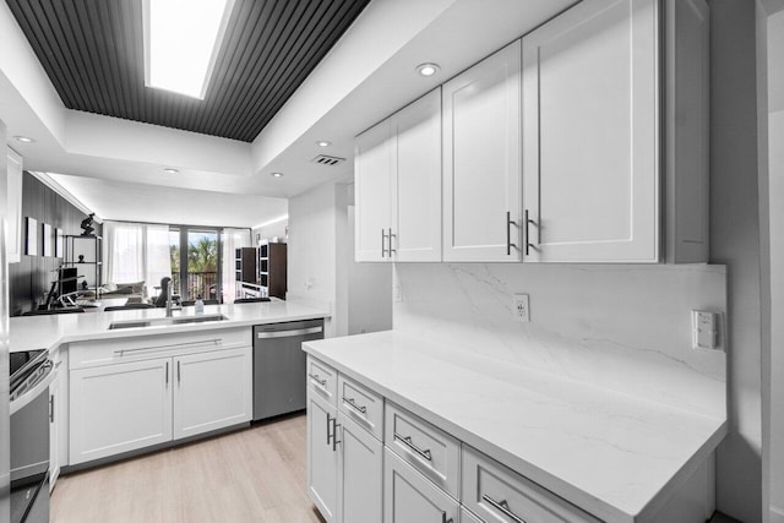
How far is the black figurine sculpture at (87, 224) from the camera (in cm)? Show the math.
Edge pixels: (89, 214), (88, 236)
Real size ≈ 28.2 cm
Size in pixels = √((89 − 88)² + (236 − 214)²) = 22 px
Focal length ≈ 370 px
Distance = focal length × real size / size in pixels = 370 × 28.2 / 22 = 474.3 cm
